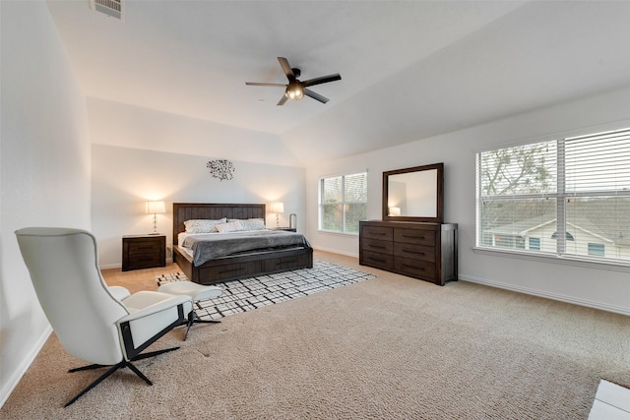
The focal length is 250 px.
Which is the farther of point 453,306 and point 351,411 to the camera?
point 453,306

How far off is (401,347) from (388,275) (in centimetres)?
230

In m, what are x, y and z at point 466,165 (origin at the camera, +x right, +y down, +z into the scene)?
(2.44, -0.72, 4.11)

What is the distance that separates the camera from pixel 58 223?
264cm

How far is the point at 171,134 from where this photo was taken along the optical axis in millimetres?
5211

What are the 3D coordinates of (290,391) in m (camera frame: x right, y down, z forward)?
(-0.16, 1.18, 1.65)

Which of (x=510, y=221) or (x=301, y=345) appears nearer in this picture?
(x=301, y=345)

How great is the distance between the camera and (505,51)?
2.80 metres

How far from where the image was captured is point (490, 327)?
2.54 meters

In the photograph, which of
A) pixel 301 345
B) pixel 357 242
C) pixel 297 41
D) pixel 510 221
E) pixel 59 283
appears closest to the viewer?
pixel 59 283

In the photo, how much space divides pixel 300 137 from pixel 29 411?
18.7 feet

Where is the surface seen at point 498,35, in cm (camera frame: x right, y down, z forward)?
(193, -183, 267)

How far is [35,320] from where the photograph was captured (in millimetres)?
2127

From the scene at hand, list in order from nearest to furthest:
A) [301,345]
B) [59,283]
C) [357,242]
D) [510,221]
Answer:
1. [59,283]
2. [301,345]
3. [510,221]
4. [357,242]

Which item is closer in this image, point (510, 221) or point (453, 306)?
point (453, 306)

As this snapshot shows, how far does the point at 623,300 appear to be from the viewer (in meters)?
2.79

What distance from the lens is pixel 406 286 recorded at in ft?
12.5

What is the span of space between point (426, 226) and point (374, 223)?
109cm

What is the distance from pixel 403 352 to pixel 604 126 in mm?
3413

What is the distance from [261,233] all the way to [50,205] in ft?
9.85

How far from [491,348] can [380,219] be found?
11.4 feet

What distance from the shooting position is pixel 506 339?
2.30 meters

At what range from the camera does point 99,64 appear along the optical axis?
325 centimetres
